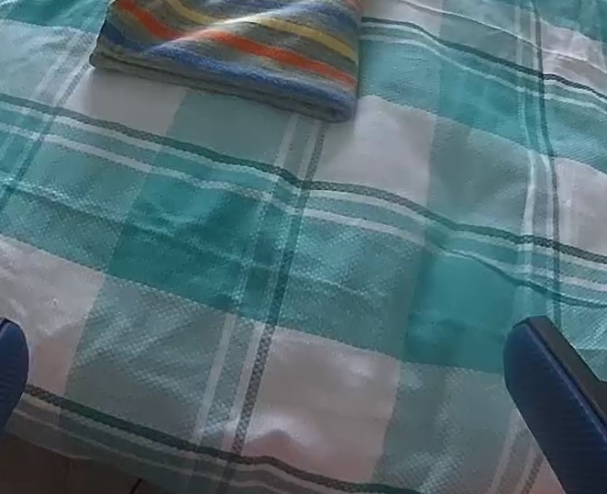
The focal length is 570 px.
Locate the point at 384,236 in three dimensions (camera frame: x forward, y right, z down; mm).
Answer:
(340, 49, -6)

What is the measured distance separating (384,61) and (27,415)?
0.347 m

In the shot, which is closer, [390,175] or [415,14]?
[390,175]

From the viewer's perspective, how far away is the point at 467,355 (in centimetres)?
31.5

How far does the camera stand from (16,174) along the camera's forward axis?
0.315 meters

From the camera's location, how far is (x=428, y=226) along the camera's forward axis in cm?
34.9

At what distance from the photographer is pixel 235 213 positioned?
0.329 m

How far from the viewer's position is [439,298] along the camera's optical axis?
32.8cm

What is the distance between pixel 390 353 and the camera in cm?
31.2

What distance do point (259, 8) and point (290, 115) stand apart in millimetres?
93

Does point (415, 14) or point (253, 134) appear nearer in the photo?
point (253, 134)

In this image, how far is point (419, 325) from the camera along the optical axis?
0.320 metres

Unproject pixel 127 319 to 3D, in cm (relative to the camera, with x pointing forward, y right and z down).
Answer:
(29.3, -9.4, 4.1)

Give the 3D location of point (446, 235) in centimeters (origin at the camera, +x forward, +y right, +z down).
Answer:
(34.8, 9.0, -0.6)

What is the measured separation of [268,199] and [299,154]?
4.0 cm

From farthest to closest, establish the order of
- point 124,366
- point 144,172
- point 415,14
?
point 415,14 > point 144,172 > point 124,366

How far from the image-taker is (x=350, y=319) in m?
0.314

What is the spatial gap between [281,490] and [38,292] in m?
0.173

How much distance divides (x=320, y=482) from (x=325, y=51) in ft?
0.920

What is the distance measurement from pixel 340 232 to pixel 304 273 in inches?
1.38

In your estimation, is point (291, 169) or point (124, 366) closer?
point (124, 366)

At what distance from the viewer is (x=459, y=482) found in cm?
29.4

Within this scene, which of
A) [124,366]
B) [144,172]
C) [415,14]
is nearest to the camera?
[124,366]
